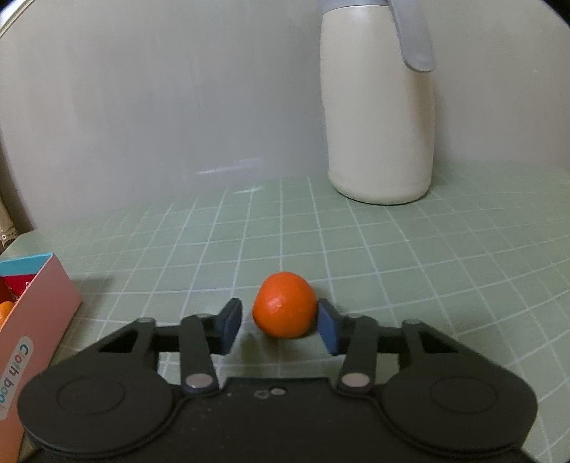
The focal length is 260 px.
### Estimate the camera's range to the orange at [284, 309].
approx. 13.6 centimetres

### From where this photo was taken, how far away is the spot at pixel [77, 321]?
approx. 18.3 centimetres

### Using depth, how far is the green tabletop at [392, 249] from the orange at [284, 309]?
approx. 12.0 centimetres

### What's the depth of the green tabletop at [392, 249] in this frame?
approx. 20.7 centimetres

